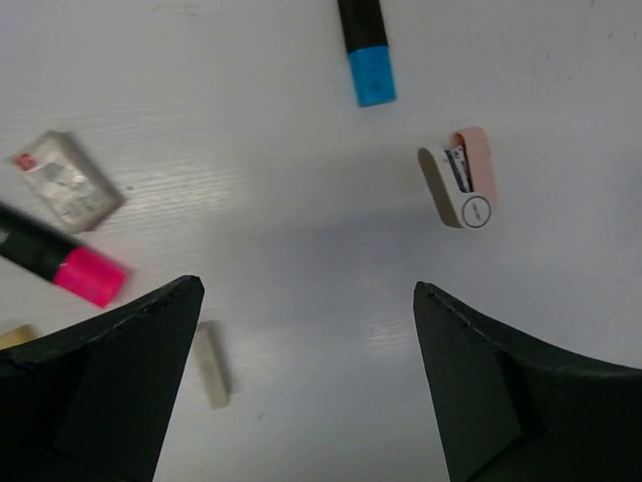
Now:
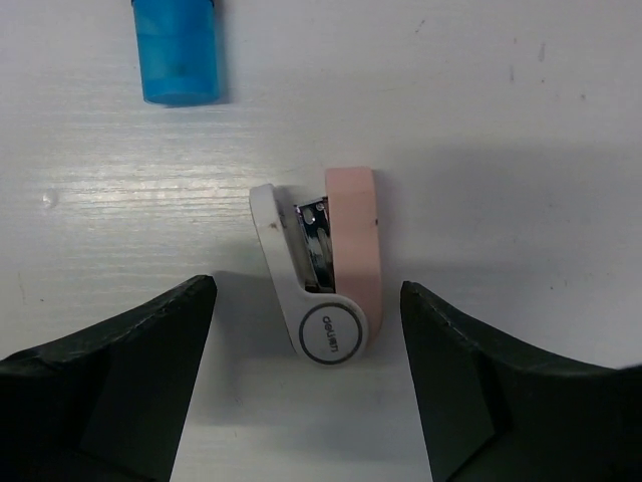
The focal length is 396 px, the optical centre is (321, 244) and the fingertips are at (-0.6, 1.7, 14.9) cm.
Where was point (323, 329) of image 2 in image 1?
[473, 210]
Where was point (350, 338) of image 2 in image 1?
[485, 214]
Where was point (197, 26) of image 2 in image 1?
[381, 64]
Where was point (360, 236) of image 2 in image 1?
[484, 161]
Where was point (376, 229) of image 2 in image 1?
[490, 156]
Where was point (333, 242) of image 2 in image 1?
[470, 166]
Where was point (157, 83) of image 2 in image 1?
[367, 96]
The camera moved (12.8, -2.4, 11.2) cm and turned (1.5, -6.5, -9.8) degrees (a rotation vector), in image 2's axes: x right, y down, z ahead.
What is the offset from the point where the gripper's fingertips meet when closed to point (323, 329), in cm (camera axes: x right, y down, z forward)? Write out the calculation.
Same point in image 1: (473, 210)
Lens distortion: small
Without the rotation = (473, 210) rotated by (-1.5, 6.5, 9.8) degrees = (530, 251)
Parallax in x = 530 − 323 = 207 px
Pixels from centre = 530 − 321 = 209 px
Depth = (focal length × move right − pixels from centre × move ahead) / parallax = (396 × 12.8 − 209 × 11.2) / 207 = (5068.8 − 2340.8) / 207 = 2728 / 207 = 13.2 cm
Right of the camera = (x − centre x) × depth / focal length = (323 − 321) × 13.2 / 396 = 0.1 cm
Down from the camera = (y − centre y) × depth / focal length = (329 − 244) × 13.2 / 396 = 2.8 cm
Offset = (right, down, depth) − fingertips = (0.1, 2.8, 13.2) − (-0.6, 1.7, 14.9) = (0.7, 1.1, -1.7) cm
If I closed now, would that point be between the fingertips? yes
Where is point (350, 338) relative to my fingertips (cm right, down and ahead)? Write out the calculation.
Same point in image 1: (485, 214)
Lens distortion: small
Without the rotation = (485, 214) rotated by (-1.5, 6.5, 9.8) degrees = (542, 257)
Parallax in x = 542 − 350 = 192 px
Pixels from centre = 542 − 321 = 221 px
Depth = (focal length × move right − pixels from centre × move ahead) / parallax = (396 × 12.8 − 221 × 11.2) / 192 = (5068.8 − 2475.2) / 192 = 2593.6 / 192 = 13.5 cm
Right of the camera = (x − centre x) × depth / focal length = (350 − 321) × 13.5 / 396 = 1.0 cm
Down from the camera = (y − centre y) × depth / focal length = (338 − 244) × 13.5 / 396 = 3.2 cm
Offset = (right, down, depth) − fingertips = (1.0, 3.2, 13.5) − (-0.6, 1.7, 14.9) = (1.6, 1.5, -1.4) cm
If I closed now, would that point be between the fingertips? yes
